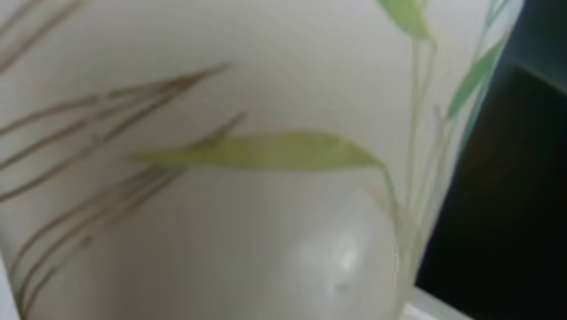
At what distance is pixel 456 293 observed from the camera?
29.12 inches

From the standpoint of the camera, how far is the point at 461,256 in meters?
0.70

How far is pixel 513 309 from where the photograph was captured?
78.6 cm

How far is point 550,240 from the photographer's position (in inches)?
28.32

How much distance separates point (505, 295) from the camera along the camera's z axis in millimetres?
763

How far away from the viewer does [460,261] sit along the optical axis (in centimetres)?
70.5

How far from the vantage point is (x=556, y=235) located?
71.8 cm

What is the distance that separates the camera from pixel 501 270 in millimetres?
734
